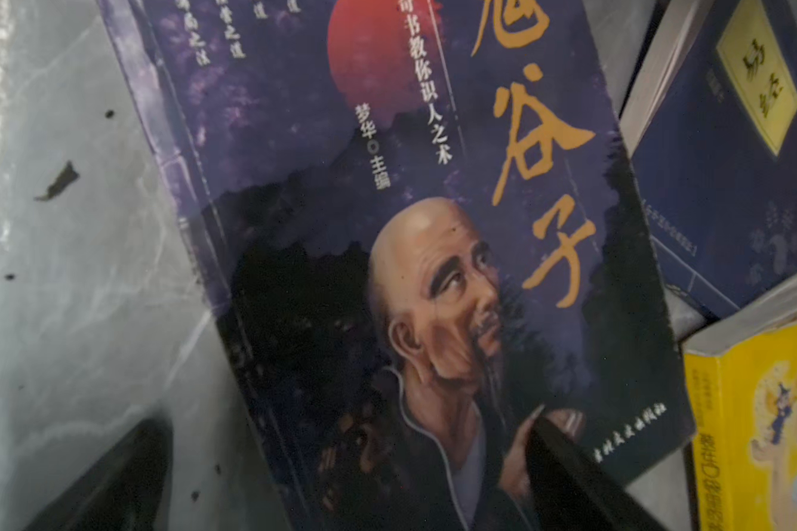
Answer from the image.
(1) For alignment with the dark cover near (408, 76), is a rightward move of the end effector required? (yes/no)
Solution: yes
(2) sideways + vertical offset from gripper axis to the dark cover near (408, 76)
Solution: 2.0 cm to the right, then 6.8 cm up
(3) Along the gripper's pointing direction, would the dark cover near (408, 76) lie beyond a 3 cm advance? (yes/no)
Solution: yes
